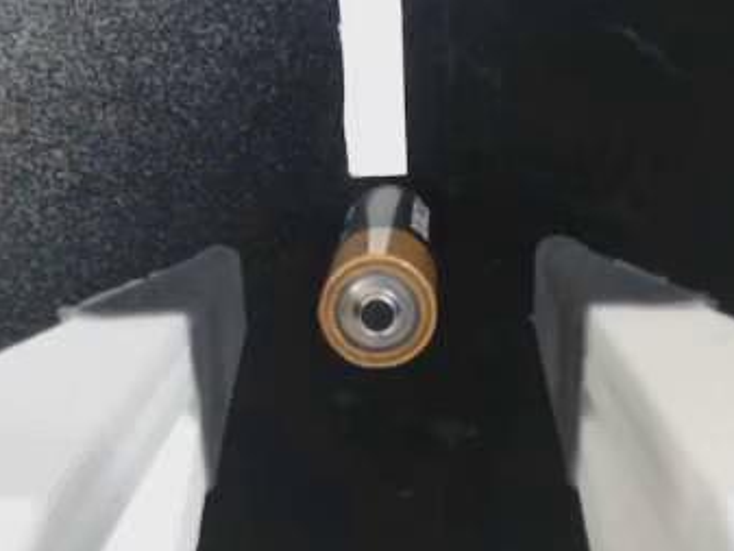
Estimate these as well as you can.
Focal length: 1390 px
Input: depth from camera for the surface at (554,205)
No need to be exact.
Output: 21 centimetres
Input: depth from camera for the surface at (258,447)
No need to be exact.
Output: 22 centimetres
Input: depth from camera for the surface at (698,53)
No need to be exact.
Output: 20 centimetres
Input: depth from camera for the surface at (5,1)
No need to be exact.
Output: 21 centimetres
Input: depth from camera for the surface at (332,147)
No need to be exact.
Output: 21 centimetres
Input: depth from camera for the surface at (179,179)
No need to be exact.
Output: 21 centimetres
